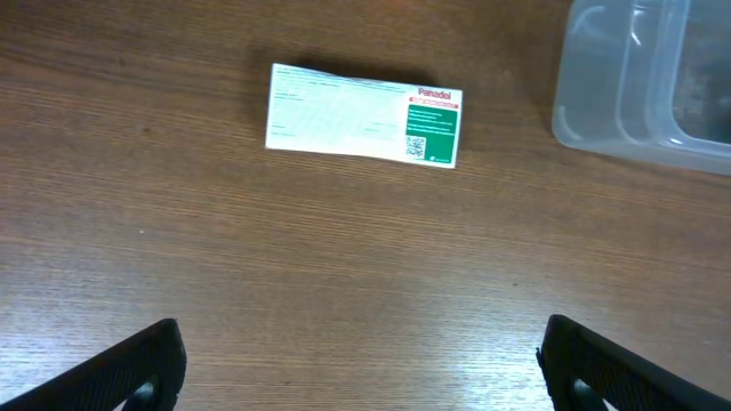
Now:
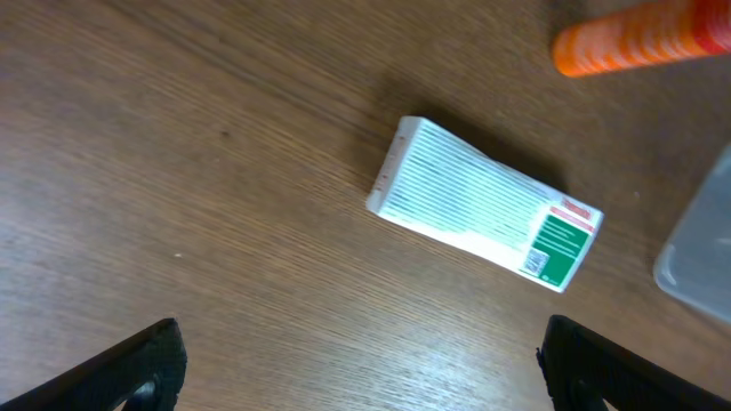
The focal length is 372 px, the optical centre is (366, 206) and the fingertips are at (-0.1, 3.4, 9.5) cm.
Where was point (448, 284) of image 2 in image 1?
[367, 196]
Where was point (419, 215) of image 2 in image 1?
[298, 136]
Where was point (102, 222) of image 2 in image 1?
[78, 221]
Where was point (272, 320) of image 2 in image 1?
[230, 265]
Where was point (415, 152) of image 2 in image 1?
[277, 90]
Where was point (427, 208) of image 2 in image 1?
[302, 129]
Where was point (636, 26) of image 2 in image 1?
out of view
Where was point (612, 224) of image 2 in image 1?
[496, 104]
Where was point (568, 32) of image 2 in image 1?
out of view
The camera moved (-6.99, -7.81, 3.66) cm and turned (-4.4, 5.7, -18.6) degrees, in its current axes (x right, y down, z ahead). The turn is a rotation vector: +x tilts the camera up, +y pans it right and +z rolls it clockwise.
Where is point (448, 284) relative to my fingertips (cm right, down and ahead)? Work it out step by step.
In image 1: (367, 196)
Lens distortion: small
Corrected for the turn = (367, 196) rotated by (4.4, -5.7, 18.6) degrees = (338, 163)
Shift in y = 163 - 284 = -121 px
Pixels from centre = 163 - 206 = -43 px
Depth = (focal length × move down - pixels from centre × move ahead) / shift = (372 × (-7.81) - (-43) × 3.66) / (-121) = (-2905.32 - (-157.38)) / (-121) = -2747.94 / (-121) = 22.7 cm
Right of the camera = (x - centre x) × depth / focal length = (448 - 366) × 22.7 / 372 = 5.0 cm
Down from the camera = (y - centre y) × depth / focal length = (284 - 206) × 22.7 / 372 = 4.8 cm
From the fingertips = (right, down, depth) - fingertips = (5.0, 4.8, 22.7) - (-0.1, 3.4, 9.5) = (5.1, 1.4, 13.2) cm
Between the fingers? no
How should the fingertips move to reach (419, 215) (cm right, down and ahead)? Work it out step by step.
In image 1: (298, 136)
Lens distortion: small
Corrected for the turn = (298, 136) rotated by (4.4, -5.7, 18.6) degrees = (290, 80)
Shift in y = 80 - 215 = -135 px
Pixels from centre = 80 - 206 = -126 px
Depth = (focal length × move down - pixels from centre × move ahead) / shift = (372 × (-7.81) - (-126) × 3.66) / (-135) = (-2905.32 - (-461.16)) / (-135) = -2444.16 / (-135) = 18.1 cm
Right of the camera = (x - centre x) × depth / focal length = (419 - 366) × 18.1 / 372 = 2.6 cm
Down from the camera = (y - centre y) × depth / focal length = (215 - 206) × 18.1 / 372 = 0.4 cm
From the fingertips = (right, down, depth) - fingertips = (2.6, 0.4, 18.1) - (-0.1, 3.4, 9.5) = (2.7, -3.0, 8.6) cm
Between the fingers? no
